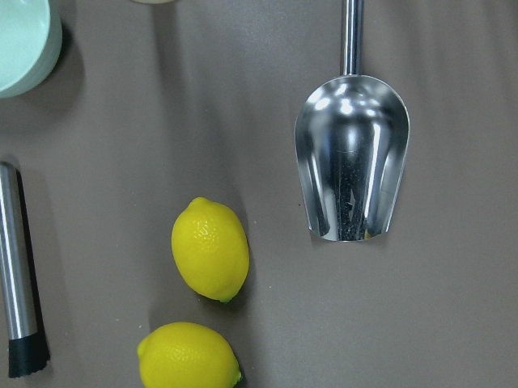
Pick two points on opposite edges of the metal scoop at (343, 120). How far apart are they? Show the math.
Actual span ≈ 9.4 cm
Edges: (296, 120), (409, 120)
Span in the image = 409 - 296 = 113 px
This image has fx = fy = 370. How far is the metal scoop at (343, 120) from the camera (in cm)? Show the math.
Distance = focal length · actual span / span in the image = 370 · 9.4 / 113 = 30.8 cm
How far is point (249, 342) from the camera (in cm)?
35.8
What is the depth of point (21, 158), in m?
0.384
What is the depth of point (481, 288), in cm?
34.1
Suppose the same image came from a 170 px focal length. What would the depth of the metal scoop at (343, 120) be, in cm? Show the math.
Distance = focal length · actual span / span in the image = 170 · 9.4 / 113 = 14.1 cm
